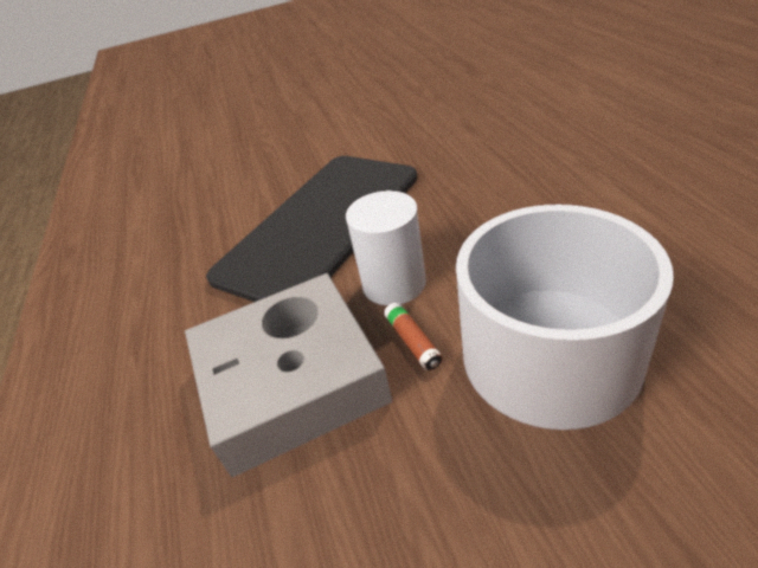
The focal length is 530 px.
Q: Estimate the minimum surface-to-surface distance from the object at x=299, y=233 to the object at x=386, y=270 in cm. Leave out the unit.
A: 2.0
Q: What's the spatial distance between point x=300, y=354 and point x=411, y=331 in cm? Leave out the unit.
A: 5.8
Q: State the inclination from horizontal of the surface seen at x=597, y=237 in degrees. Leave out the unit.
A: 90
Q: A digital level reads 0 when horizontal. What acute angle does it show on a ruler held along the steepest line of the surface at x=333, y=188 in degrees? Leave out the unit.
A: 0
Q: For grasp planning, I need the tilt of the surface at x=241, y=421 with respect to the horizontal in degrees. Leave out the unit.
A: 0
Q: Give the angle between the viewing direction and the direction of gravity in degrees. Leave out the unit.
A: 49
